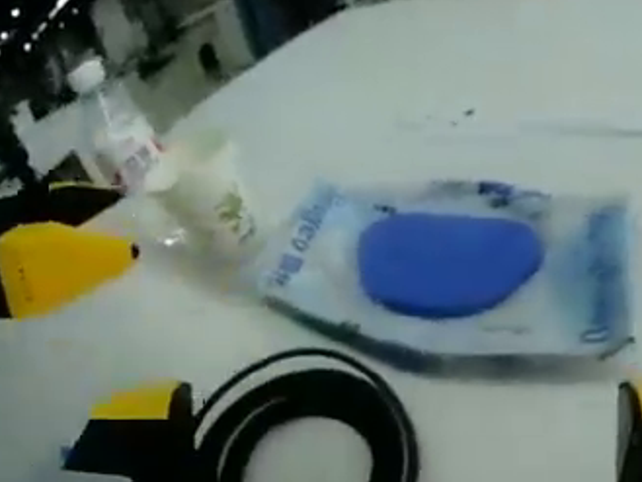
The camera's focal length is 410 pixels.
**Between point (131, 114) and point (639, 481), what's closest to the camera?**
point (639, 481)

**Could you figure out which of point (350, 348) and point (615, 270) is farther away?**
point (350, 348)

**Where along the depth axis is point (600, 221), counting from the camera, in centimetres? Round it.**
about 18 centimeters

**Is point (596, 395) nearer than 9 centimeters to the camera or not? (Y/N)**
N

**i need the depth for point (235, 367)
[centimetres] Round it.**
about 23 centimeters

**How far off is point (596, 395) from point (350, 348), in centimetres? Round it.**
about 12 centimeters

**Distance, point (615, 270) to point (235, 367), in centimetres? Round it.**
about 21 centimeters

